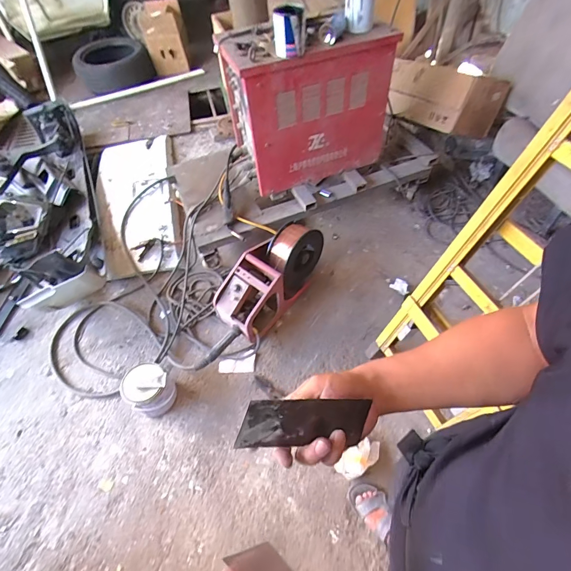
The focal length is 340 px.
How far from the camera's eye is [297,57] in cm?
119.5

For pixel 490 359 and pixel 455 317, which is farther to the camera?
pixel 455 317

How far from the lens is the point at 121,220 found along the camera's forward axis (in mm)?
1946

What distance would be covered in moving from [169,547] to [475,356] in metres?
1.220

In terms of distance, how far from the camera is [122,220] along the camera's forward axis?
76.84 inches

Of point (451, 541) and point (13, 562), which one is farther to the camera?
point (13, 562)

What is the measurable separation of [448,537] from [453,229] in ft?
6.117

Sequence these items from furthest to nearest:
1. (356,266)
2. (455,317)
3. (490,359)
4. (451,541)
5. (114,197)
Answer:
(114,197), (356,266), (455,317), (490,359), (451,541)

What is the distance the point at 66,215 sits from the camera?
1.932m

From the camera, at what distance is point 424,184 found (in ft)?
6.291

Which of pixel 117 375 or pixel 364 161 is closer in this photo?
pixel 117 375

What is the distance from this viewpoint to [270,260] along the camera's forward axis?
1389 mm

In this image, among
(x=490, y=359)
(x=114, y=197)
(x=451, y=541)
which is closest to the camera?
(x=451, y=541)

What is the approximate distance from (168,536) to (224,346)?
0.643m

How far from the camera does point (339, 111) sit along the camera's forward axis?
1.492 m

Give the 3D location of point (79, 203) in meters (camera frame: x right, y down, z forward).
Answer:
(-1.209, -0.479, 1.992)

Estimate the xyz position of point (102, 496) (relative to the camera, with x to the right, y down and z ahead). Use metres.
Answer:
(-0.645, 0.742, 1.194)

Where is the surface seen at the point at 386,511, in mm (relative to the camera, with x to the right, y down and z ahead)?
(315, 705, 1059)

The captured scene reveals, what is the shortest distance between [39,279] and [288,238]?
3.797 ft

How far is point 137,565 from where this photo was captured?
108.6 cm

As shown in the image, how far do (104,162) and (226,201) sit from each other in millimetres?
1242

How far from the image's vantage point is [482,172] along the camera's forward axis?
1969mm

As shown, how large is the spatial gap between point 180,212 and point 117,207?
40.1cm
